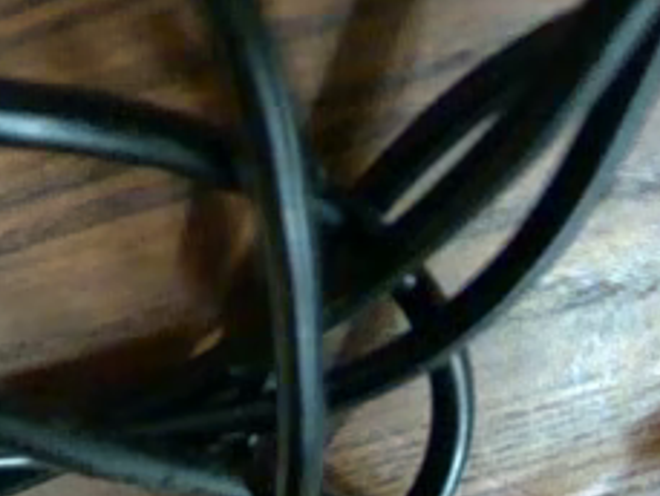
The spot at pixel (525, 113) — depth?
2.7 inches

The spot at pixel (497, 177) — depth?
2.7 inches

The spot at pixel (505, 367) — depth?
3.5 inches

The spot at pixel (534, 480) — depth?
3.8 inches

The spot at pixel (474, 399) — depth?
3.5 inches

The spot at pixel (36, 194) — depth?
2.8 inches

